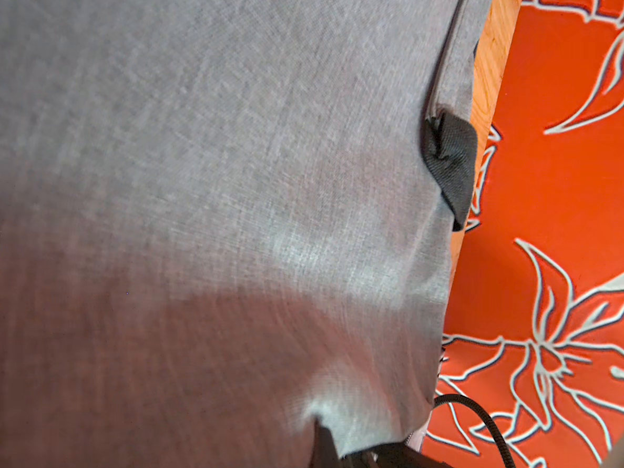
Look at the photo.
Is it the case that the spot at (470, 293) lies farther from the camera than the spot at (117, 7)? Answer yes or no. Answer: yes
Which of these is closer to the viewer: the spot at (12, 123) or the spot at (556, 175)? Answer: The spot at (12, 123) is nearer the lens.
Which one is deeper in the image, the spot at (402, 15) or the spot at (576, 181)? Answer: Looks like the spot at (576, 181).
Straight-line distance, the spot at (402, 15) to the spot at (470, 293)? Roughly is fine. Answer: That's roughly 22 inches.
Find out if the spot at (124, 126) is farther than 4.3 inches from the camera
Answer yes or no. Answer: no
